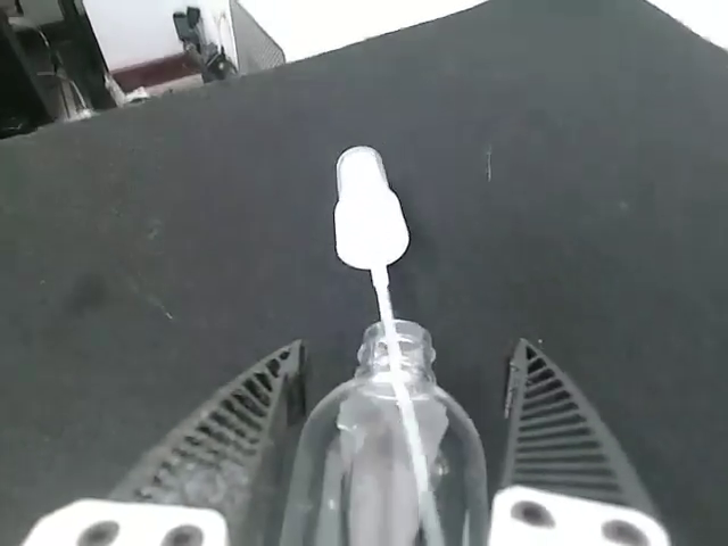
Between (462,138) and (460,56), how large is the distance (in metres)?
0.054

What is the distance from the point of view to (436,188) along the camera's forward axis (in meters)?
0.198

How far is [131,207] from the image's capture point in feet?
0.649

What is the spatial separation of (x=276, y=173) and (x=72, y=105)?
145.2cm

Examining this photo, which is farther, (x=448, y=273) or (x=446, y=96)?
(x=446, y=96)

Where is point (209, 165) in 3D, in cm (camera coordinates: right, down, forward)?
(-5.9, -4.1, 20.8)

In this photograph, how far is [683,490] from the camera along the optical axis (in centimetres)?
13.9

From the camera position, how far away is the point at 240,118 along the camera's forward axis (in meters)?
0.222

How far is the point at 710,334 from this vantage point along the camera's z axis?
0.163 metres

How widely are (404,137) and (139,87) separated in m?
1.394

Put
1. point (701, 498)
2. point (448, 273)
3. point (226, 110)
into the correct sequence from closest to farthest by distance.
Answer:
point (701, 498), point (448, 273), point (226, 110)

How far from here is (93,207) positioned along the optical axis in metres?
0.198

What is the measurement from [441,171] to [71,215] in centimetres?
14.3

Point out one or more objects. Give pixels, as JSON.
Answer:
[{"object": "bottle", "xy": [381, 466]}]

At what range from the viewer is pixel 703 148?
0.669ft

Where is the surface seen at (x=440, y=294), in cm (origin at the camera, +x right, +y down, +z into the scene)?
(2.8, 0.9, 17.4)

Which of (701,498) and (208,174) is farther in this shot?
(208,174)

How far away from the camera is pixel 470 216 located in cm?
19.0
